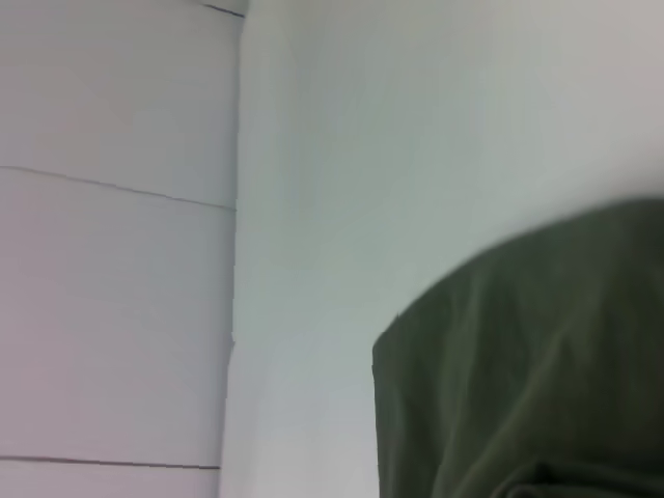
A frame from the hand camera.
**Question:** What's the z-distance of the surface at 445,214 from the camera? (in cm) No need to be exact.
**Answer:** About 40 centimetres.

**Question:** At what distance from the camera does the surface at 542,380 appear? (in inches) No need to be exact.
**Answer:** Roughly 9 inches from the viewpoint.

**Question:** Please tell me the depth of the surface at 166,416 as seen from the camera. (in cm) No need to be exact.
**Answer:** 83 centimetres.

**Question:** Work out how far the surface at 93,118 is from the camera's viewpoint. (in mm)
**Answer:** Maybe 940 millimetres.

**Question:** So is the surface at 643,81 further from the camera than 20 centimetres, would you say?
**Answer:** Yes

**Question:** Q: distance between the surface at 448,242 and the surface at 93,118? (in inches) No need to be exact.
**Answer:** ~29 inches

